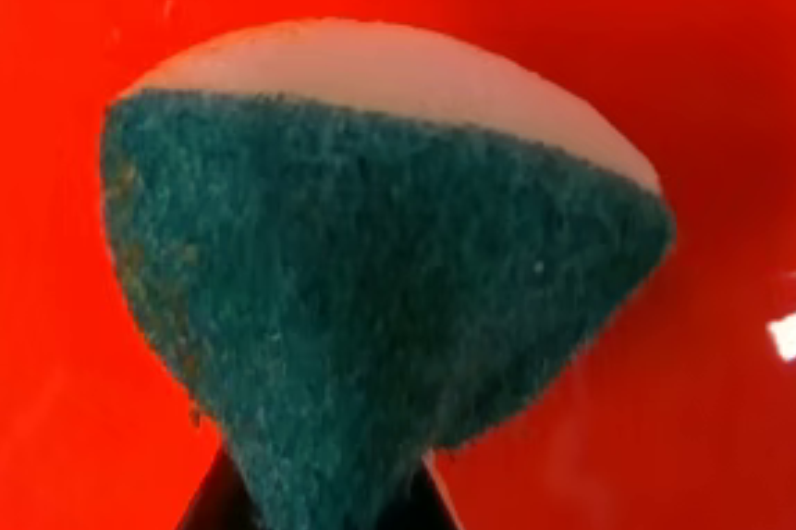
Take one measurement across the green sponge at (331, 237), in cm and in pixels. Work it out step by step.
Real size: about 3.9 cm
Endpoints: (184, 89), (509, 415)
Apparent size = sqrt((509 - 184)^2 + (415 - 89)^2) = 460 px
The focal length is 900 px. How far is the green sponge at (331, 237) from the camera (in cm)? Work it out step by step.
Depth = focal length * real size / apparent size = 900 * 3.9 / 460 = 7.6 cm
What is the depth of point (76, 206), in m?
0.157
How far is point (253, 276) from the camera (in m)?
0.069
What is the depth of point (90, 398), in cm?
16.1
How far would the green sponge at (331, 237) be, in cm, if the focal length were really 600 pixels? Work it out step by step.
Depth = focal length * real size / apparent size = 600 * 3.9 / 460 = 5.1 cm
